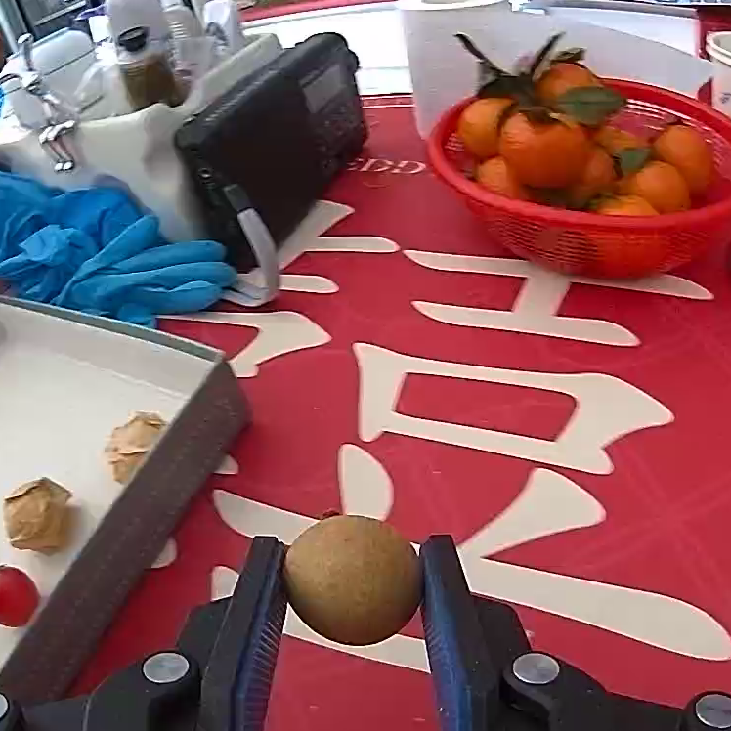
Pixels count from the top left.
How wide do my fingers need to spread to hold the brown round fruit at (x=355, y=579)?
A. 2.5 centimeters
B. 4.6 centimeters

A

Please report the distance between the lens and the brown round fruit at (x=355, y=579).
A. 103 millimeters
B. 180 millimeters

A

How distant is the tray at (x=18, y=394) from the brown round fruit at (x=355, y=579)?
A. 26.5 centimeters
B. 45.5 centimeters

A

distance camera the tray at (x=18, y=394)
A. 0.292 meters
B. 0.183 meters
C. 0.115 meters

A

